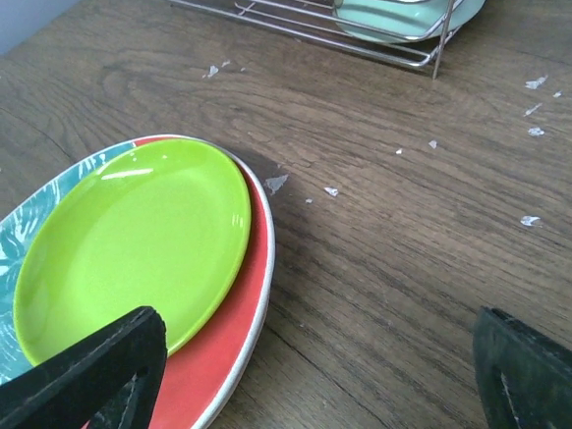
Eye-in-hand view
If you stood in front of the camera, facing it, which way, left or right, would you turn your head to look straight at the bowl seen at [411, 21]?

Left.

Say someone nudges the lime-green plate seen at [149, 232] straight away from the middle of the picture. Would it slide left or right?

Left.

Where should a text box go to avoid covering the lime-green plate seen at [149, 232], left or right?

Right.

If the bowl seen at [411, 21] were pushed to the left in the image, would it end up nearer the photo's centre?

Yes.

